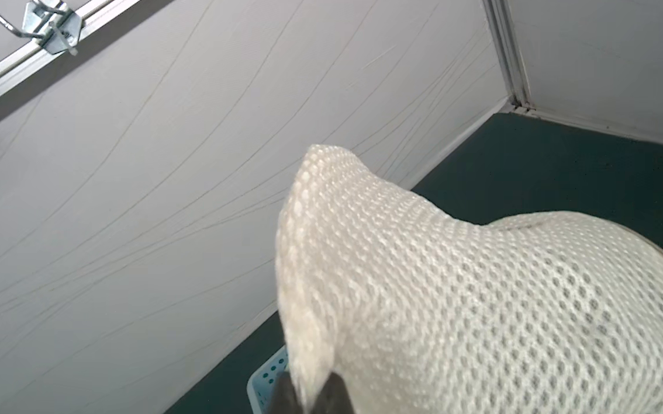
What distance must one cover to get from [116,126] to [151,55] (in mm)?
111

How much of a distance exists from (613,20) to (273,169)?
1.967ft

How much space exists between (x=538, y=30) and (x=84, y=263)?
89.2cm

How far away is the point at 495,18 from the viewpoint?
2.615 feet

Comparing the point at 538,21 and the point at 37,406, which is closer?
the point at 37,406

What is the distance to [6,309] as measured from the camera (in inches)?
22.61

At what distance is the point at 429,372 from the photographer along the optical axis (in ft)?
0.405

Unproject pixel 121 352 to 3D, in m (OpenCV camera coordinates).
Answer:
(-0.367, 0.235, 0.687)

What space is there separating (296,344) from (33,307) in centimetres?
67.7

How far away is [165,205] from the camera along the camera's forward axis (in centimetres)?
63.1

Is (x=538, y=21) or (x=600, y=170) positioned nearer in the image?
(x=600, y=170)

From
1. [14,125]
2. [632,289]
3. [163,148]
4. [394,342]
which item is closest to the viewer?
[394,342]

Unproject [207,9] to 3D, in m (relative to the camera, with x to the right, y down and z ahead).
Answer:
(-0.184, -0.274, 0.551)

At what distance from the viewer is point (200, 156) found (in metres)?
0.630

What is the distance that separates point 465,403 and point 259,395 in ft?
1.708

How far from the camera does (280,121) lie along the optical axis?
0.672 meters

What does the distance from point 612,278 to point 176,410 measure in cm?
77.4

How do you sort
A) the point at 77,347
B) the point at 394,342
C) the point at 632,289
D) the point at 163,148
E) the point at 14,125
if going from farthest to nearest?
the point at 77,347
the point at 163,148
the point at 14,125
the point at 632,289
the point at 394,342

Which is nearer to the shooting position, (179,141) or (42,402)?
(179,141)

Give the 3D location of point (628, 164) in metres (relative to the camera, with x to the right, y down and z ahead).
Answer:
(0.464, -0.065, 0.643)

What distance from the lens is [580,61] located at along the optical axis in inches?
28.67

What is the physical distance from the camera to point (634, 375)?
13.6 cm

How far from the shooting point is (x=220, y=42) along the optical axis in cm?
57.8
